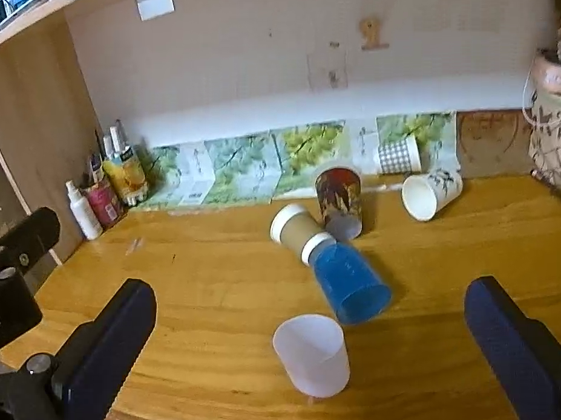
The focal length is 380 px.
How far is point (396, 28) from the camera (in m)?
0.612
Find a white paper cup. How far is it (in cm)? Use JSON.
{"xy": [430, 192], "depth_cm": 54.7}
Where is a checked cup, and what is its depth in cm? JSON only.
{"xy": [399, 154], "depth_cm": 67.1}
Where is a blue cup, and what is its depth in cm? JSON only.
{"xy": [351, 283], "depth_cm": 41.8}
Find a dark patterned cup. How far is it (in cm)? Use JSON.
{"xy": [340, 200], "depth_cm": 56.3}
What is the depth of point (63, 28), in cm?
65.3
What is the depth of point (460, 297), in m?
0.432
